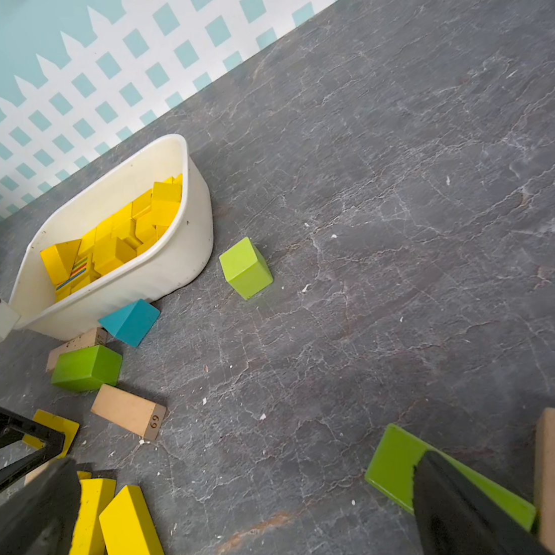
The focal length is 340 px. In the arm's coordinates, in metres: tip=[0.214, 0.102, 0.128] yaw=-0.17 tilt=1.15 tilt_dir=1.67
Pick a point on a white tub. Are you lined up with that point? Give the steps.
White tub: at (174, 260)
Going straight down, the gripper lands at: (357, 516)
Gap right in the image ≈ -0.114 m
Gap up in the image ≈ 0.179 m
Image right, in the arm's axes = (cos(yaw), sin(yaw)) = (cos(-0.17), sin(-0.17)) = (0.986, -0.169)
Image up, in the arm's axes = (-sin(yaw), cos(yaw)) = (0.169, 0.986)
Move = gap right × image right + gap up × image up = -0.114 × (0.986, -0.169) + 0.179 × (0.169, 0.986) = (-0.082, 0.196) m
Goal = tip + move = (0.214, 0.102) + (-0.082, 0.196) = (0.132, 0.298) m
Distance to move = √((-0.082)² + 0.196²) = 0.212 m
Lined up (within 0.02 m)? 0.212 ≥ 0.02, so no
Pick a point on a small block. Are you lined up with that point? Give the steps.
Small block: at (124, 408)
Going straight down, the gripper lands at: (357, 516)
Gap right in the image ≈ -0.175 m
Gap up in the image ≈ 0.074 m
Image right, in the arm's axes = (cos(yaw), sin(yaw)) = (cos(-0.17), sin(-0.17)) = (0.986, -0.169)
Image up, in the arm's axes = (-sin(yaw), cos(yaw)) = (0.169, 0.986)
Move = gap right × image right + gap up × image up = -0.175 × (0.986, -0.169) + 0.074 × (0.169, 0.986) = (-0.160, 0.103) m
Goal = tip + move = (0.214, 0.102) + (-0.160, 0.103) = (0.054, 0.205) m
Distance to move = √((-0.160)² + 0.103²) = 0.190 m
Lined up (within 0.02 m)? 0.190 ≥ 0.02, so no
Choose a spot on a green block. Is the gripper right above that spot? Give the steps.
Green block: at (241, 260)
Going straight down, the gripper lands at: (357, 516)
Gap right in the image ≈ -0.053 m
Gap up in the image ≈ 0.163 m
Image right, in the arm's axes = (cos(yaw), sin(yaw)) = (cos(-0.17), sin(-0.17)) = (0.986, -0.169)
Image up, in the arm's axes = (-sin(yaw), cos(yaw)) = (0.169, 0.986)
Move = gap right × image right + gap up × image up = -0.053 × (0.986, -0.169) + 0.163 × (0.169, 0.986) = (-0.025, 0.170) m
Goal = tip + move = (0.214, 0.102) + (-0.025, 0.170) = (0.189, 0.272) m
Distance to move = √((-0.025)² + 0.170²) = 0.172 m
Lined up (within 0.02 m)? 0.172 ≥ 0.02, so no
